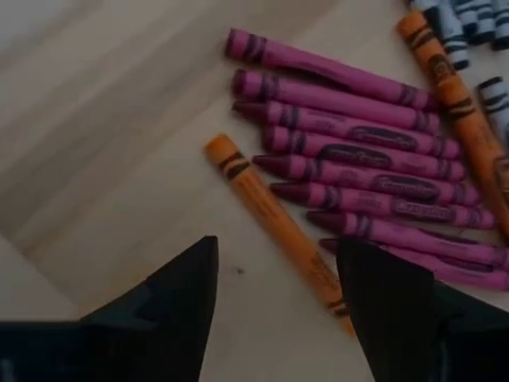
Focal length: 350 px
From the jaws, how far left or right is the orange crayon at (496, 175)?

right by 9.0 centimeters

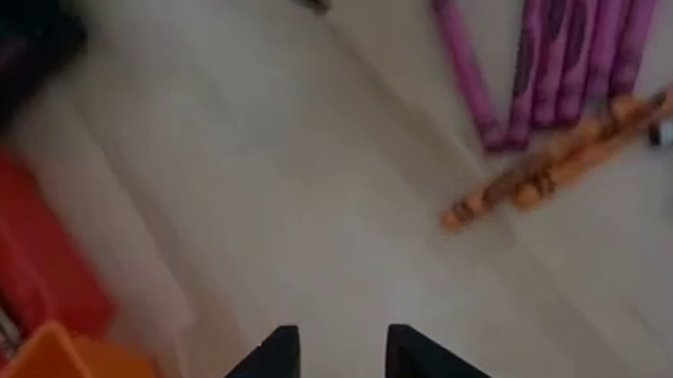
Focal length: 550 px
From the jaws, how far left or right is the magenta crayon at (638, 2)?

right by 12.1 centimeters

